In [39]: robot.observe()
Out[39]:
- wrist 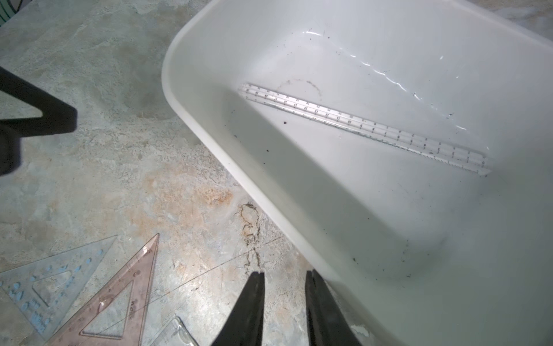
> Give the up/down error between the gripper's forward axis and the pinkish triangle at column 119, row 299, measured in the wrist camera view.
Just 2.9 in down.
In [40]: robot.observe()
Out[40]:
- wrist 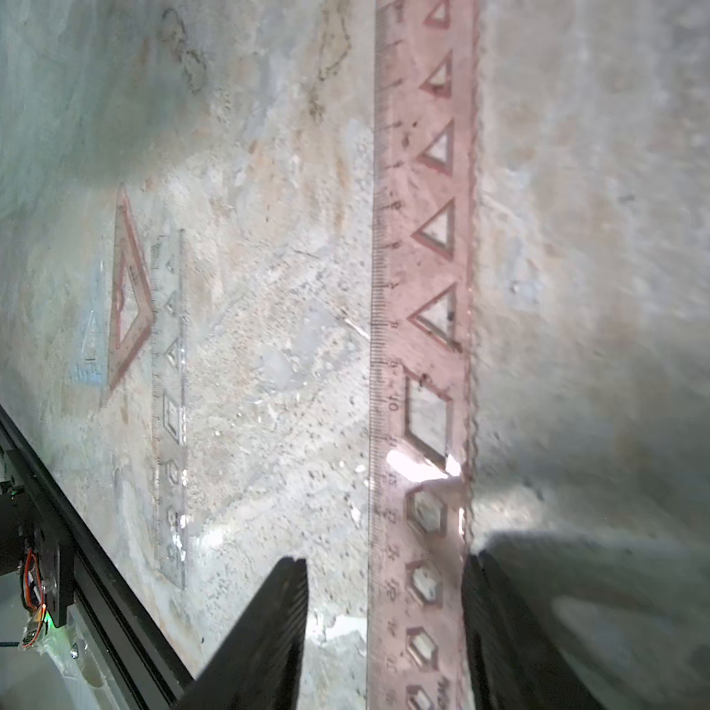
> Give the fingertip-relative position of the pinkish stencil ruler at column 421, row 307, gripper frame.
You'd move 0.4 in right, 2.0 in up and 1.3 in forward.
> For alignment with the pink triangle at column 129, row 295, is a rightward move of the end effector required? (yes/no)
No
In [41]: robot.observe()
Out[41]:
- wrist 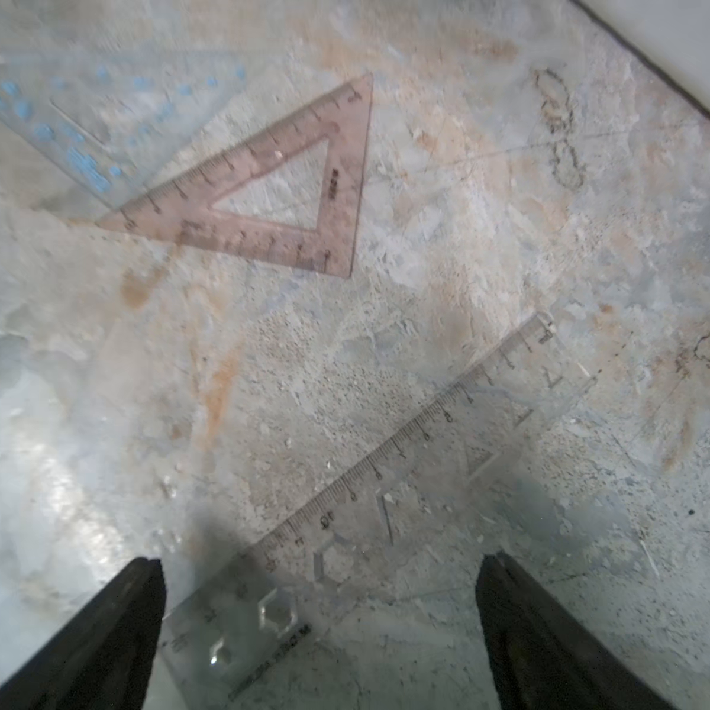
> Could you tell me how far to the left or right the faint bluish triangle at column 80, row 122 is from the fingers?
Just about 3.4 in left.
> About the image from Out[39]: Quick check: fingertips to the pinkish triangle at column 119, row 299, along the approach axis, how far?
1.4 in.
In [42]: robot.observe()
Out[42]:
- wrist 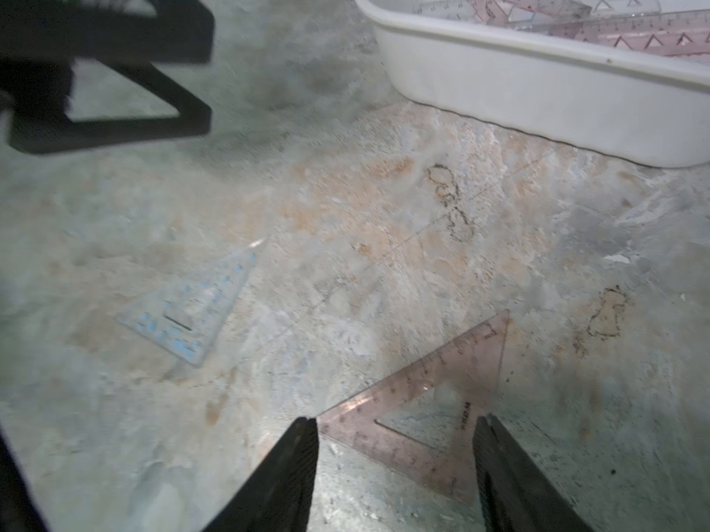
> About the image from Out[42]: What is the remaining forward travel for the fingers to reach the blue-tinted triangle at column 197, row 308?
3.8 in more.
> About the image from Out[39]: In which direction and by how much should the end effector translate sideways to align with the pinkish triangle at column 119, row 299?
Maybe 5.3 in left.
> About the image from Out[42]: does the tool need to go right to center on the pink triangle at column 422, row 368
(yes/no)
Yes
